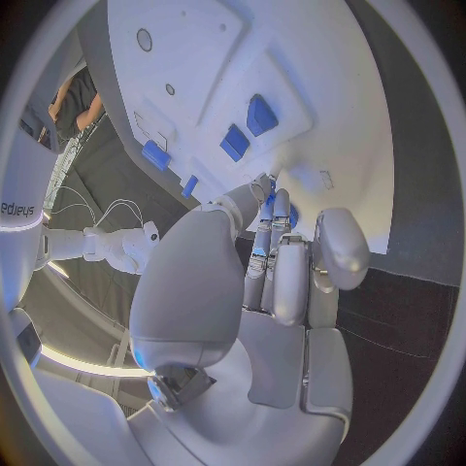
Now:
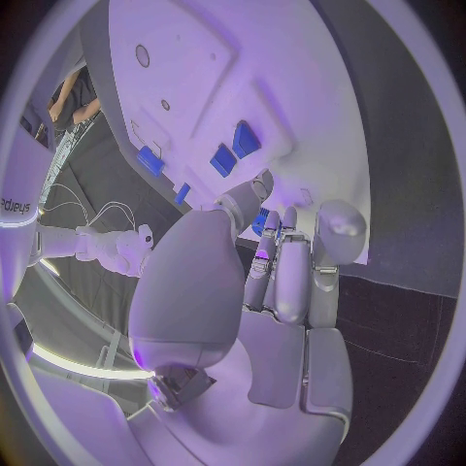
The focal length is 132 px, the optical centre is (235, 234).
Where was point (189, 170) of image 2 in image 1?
[197, 161]
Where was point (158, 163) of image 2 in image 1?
[164, 157]
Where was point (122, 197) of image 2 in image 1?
[129, 197]
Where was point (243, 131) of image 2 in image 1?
[258, 105]
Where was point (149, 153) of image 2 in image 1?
[155, 147]
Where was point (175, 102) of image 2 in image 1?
[180, 85]
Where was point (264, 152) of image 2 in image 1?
[281, 130]
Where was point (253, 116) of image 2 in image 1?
[269, 88]
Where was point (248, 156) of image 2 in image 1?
[263, 135]
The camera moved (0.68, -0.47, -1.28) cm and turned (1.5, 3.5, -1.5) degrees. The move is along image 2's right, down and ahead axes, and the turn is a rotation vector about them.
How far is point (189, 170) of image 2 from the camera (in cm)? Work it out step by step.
Same point in image 1: (197, 161)
Lens distortion: too large to triangulate
Estimated depth ≈ 21.6 cm
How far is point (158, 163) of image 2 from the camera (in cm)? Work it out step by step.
Same point in image 1: (164, 157)
Lens distortion: too large to triangulate
Estimated depth ≈ 24.9 cm
